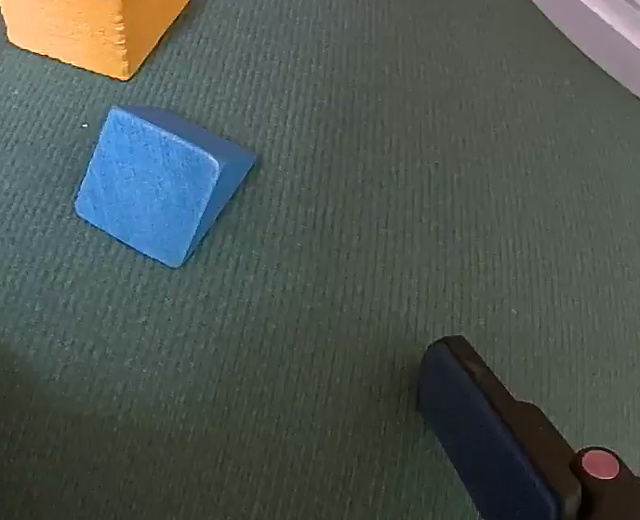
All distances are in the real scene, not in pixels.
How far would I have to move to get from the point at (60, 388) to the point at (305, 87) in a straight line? approximately 10.4cm
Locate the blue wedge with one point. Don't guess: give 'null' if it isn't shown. (160, 184)
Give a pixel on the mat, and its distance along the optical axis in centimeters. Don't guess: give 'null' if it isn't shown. (266, 335), 12.3cm
